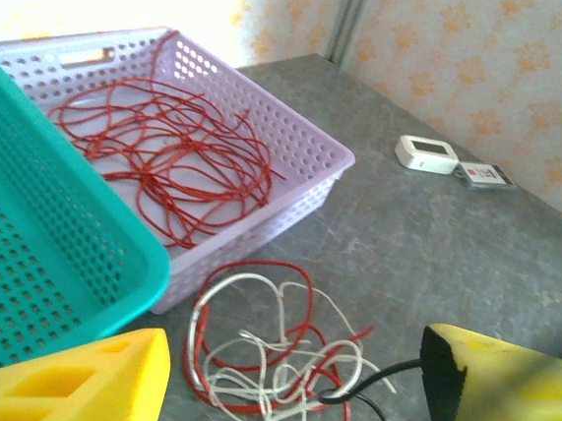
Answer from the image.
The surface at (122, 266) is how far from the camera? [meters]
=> about 0.269 meters
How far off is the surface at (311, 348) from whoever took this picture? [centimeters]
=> about 34.3 centimeters
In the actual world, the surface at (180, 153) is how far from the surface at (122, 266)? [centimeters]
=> about 21.7 centimeters
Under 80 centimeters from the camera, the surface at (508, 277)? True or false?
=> true
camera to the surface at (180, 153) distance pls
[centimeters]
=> about 45.9 centimeters
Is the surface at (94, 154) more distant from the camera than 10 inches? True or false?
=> true
